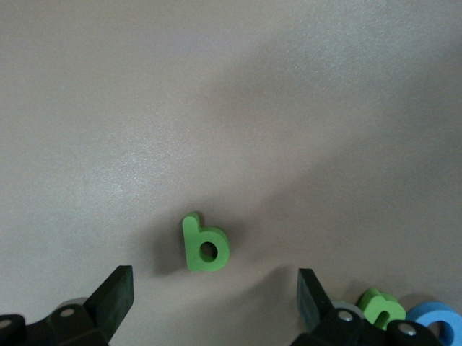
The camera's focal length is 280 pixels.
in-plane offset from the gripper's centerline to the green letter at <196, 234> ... 0.010m left and 0.031m up.
